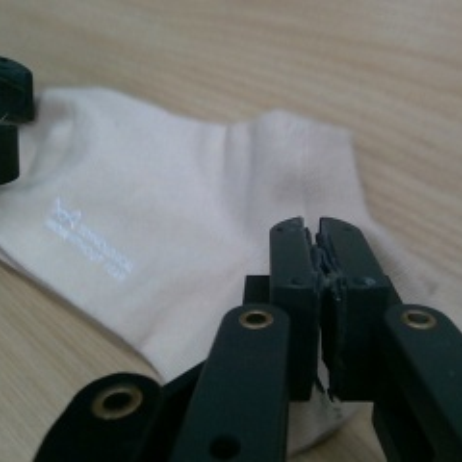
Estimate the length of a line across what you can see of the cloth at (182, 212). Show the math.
Real size ≈ 12.3 cm
Edge pixels: (11, 265), (353, 160)
Size in pixels = √((353 - 11)² + (265 - 160)²) = 358 px
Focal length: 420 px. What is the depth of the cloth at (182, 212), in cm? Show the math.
Depth = focal length · real size / size in pixels = 420 · 12.3 / 358 = 14.4 cm
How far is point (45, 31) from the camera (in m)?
0.233
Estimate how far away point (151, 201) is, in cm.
13.8
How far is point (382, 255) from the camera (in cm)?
12.1
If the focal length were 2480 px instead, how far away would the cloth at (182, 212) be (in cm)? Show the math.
Depth = focal length · real size / size in pixels = 2480 · 12.3 / 358 = 85.2 cm
